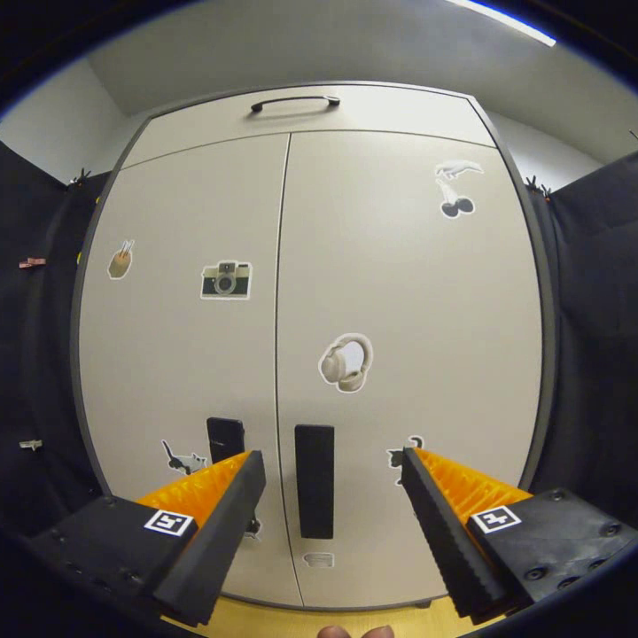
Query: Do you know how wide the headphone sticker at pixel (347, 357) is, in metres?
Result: 0.041 metres
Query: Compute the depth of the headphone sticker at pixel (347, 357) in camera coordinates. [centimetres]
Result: 23.7 centimetres
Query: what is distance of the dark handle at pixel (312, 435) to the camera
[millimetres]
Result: 227 millimetres
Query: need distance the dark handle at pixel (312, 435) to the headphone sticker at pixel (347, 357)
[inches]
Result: 3.3 inches
